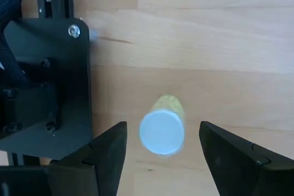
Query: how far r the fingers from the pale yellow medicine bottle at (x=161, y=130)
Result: The straight-line distance between the gripper tips and the pale yellow medicine bottle at (x=161, y=130) is 9 millimetres.
